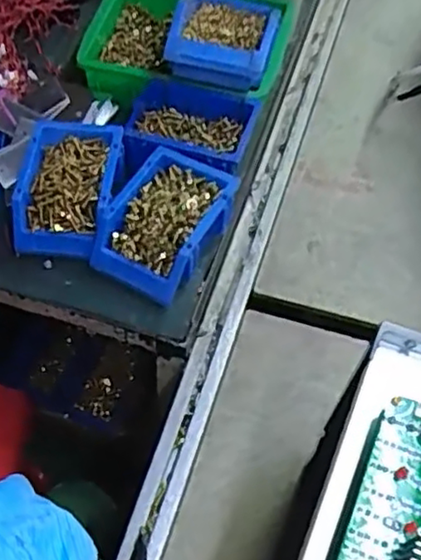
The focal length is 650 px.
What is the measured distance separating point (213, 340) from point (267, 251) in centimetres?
13.1

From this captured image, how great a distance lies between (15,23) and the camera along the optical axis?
86.4cm

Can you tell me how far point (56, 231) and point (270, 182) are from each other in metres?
0.279

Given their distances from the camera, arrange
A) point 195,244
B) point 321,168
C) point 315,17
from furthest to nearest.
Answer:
point 315,17, point 321,168, point 195,244

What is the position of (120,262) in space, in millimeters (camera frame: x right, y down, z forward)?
(-98, -17, 701)

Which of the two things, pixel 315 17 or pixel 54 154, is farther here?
pixel 315 17

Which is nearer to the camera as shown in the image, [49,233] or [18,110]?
[49,233]

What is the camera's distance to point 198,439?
664 mm

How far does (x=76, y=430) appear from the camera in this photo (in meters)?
1.014

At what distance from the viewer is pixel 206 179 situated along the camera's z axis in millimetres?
727

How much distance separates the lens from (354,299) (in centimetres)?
75.6

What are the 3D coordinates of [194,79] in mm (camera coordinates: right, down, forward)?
(-22, -225, 775)

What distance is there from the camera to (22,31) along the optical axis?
2.844 ft

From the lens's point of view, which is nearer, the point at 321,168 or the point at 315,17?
the point at 321,168

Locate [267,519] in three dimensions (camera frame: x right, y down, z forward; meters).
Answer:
(0.054, 0.232, 0.622)

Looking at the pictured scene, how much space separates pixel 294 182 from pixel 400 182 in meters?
0.124

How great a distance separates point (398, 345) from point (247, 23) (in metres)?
0.520

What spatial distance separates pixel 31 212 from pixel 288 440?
369mm

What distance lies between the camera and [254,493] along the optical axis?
0.632 m

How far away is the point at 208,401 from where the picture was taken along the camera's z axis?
0.683 meters

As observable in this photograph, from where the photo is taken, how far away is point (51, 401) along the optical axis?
104.4cm

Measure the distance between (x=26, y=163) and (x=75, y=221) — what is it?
0.310ft

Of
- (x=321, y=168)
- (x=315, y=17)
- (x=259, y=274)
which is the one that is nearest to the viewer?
(x=259, y=274)
